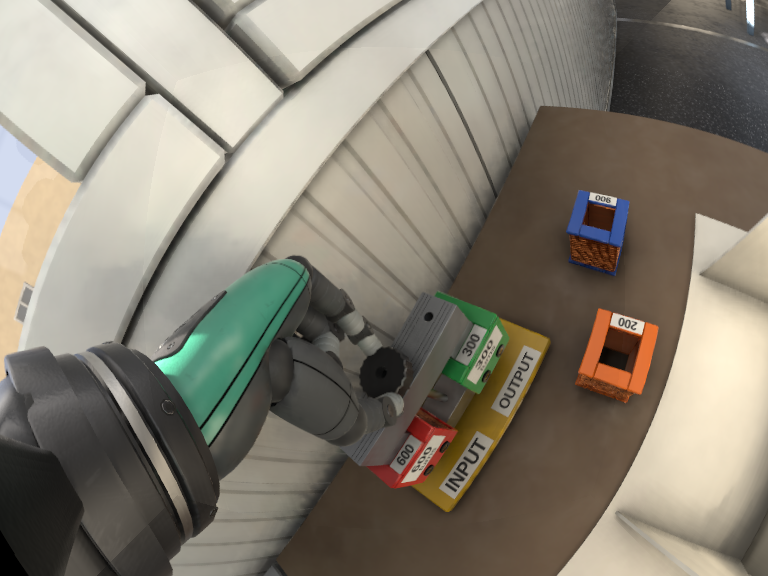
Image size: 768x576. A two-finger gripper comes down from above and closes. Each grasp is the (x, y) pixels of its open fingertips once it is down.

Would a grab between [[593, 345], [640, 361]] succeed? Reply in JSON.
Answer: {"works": false, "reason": "too_narrow"}

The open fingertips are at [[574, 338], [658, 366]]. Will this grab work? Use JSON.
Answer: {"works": true}

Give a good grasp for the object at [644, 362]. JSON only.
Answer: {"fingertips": [[576, 346], [653, 371]]}

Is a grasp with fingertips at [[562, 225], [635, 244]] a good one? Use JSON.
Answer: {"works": true}

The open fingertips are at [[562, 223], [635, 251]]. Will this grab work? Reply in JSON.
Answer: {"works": true}

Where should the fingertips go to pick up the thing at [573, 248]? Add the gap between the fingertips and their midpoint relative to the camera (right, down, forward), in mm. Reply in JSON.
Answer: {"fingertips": [[565, 225], [632, 243]], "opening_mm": 80, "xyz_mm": [226, -57, 265]}

